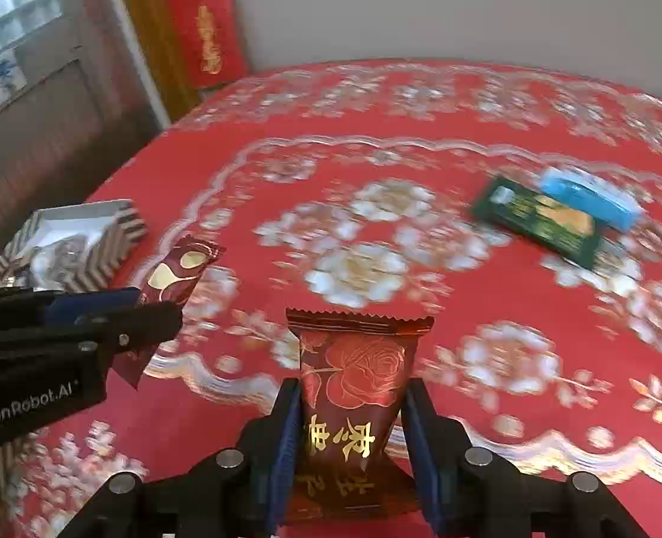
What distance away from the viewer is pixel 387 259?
9.12 inches

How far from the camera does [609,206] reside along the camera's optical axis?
0.204 m

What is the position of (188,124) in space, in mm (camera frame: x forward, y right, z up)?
(516, -225, 230)

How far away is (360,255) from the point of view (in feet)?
0.781

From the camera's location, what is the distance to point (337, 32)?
56.2cm

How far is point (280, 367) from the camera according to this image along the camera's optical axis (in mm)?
192

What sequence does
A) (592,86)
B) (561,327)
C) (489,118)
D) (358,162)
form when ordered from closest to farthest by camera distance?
(561,327)
(358,162)
(489,118)
(592,86)

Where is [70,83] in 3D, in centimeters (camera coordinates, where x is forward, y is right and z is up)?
(50.3, -50.2, 36.5)

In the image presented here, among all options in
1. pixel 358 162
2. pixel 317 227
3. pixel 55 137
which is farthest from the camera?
pixel 55 137

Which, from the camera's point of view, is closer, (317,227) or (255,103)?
(317,227)

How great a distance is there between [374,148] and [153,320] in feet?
0.858

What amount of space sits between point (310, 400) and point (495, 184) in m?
0.219

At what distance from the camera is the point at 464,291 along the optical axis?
20.3 cm

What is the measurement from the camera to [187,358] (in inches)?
8.14

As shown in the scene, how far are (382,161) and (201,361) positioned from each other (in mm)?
222

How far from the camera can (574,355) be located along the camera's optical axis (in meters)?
0.159

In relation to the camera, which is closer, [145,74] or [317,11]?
[317,11]

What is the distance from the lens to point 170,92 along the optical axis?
0.700m

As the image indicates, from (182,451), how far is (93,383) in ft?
0.329

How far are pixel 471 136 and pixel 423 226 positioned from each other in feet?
0.482

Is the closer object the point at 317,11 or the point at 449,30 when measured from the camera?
the point at 449,30

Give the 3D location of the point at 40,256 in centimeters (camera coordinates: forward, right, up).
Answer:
(27.1, -28.0, 1.8)

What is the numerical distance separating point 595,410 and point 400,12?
618mm
